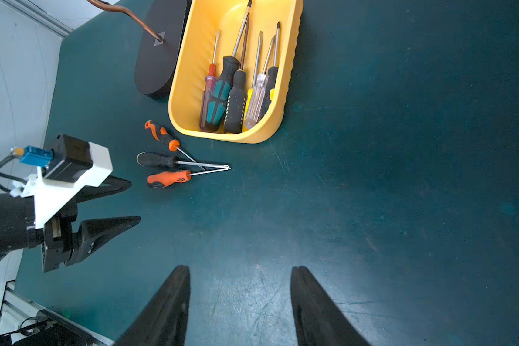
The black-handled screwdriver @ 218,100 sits 12.2 inches from the camera.
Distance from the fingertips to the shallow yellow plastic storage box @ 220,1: 15.1 inches.
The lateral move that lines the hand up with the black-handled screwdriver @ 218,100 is 0.9 inches left.
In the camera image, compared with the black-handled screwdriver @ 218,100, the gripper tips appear lower.
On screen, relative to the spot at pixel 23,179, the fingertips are lower.
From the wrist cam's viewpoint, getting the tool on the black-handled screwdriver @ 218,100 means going up.
